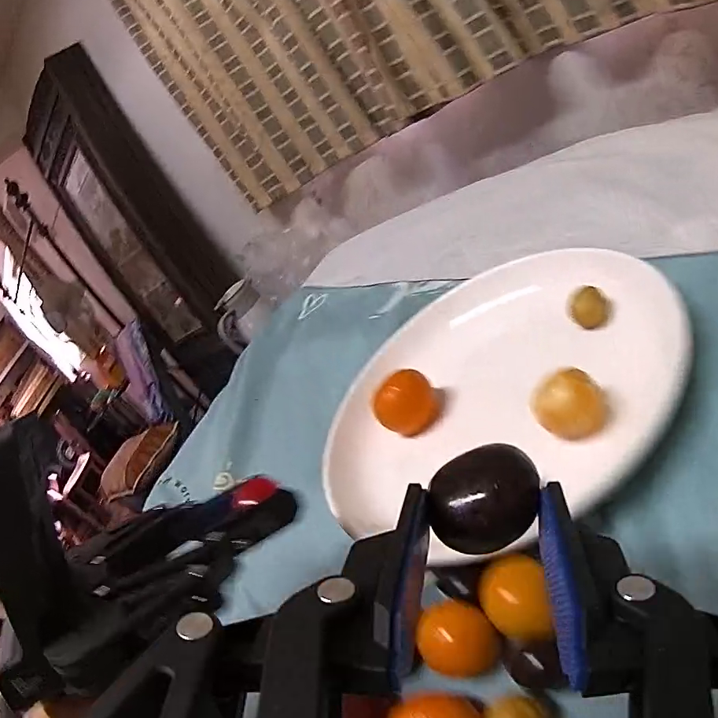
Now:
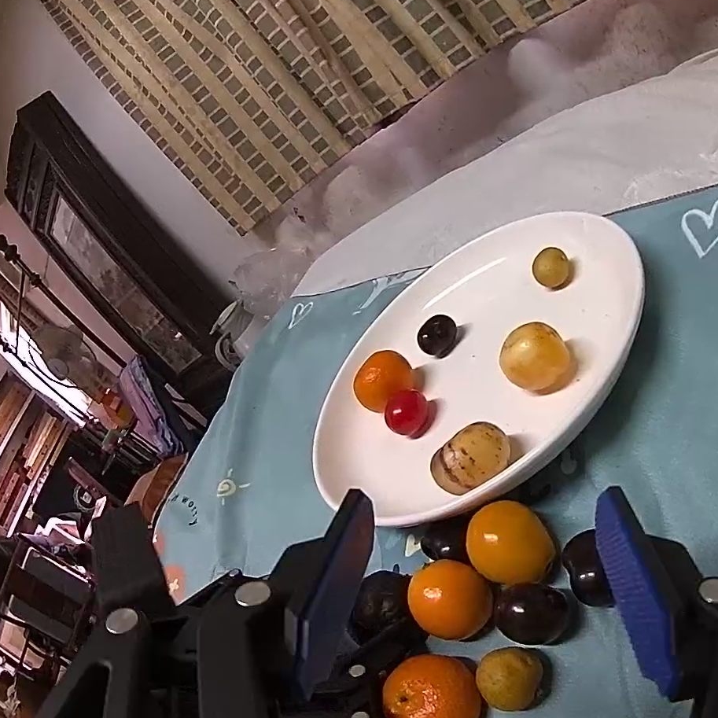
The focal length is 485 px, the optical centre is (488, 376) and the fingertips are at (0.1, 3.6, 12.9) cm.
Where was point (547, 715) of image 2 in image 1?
out of view
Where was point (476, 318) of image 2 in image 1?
[504, 347]
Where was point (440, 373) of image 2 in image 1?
[461, 398]
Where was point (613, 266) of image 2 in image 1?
[651, 316]
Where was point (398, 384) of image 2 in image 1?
[418, 405]
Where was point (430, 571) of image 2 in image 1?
[443, 612]
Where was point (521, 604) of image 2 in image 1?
[532, 655]
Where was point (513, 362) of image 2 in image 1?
[545, 405]
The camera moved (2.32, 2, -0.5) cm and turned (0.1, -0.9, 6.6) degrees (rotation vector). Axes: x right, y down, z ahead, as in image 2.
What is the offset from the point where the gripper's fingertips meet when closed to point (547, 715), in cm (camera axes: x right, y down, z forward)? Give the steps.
In image 1: out of view, so can't triangulate
Depth ≈ 15.9 cm
Right of the camera ≈ 2.4 cm
Down from the camera ≈ 13.6 cm
Offset = (right, down, depth) - fingertips = (2.4, 13.6, 15.9) - (0.1, 3.6, 12.9) = (2.3, 10.0, 3.0) cm
Would the fingertips close on that exact spot? no
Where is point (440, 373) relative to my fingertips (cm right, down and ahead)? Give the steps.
In image 1: (461, 398)
Lens distortion: small
With the camera's turn undone = (461, 398) rotated by (-0.1, 0.9, -6.6) degrees = (471, 401)
Shift in x = 471 - 440 = 31 px
Pixels from centre = 471 - 488 = -17 px
Depth = (focal length * move right - pixels from centre * move ahead) / shift = (485 * 2.32 - (-17) * (-0.5)) / 31 = (1125.2 - 8.5) / 31 = 1116.7 / 31 = 36.0 cm
Right of the camera = (x - centre x) * depth / focal length = (440 - 488) * 36.0 / 485 = -3.6 cm
Down from the camera = (y - centre y) * depth / focal length = (373 - 376) * 36.0 / 485 = -0.2 cm
Offset = (right, down, depth) - fingertips = (-3.6, -0.2, 36.0) - (0.1, 3.6, 12.9) = (-3.7, -3.8, 23.1) cm
Would the fingertips close on that exact spot? no
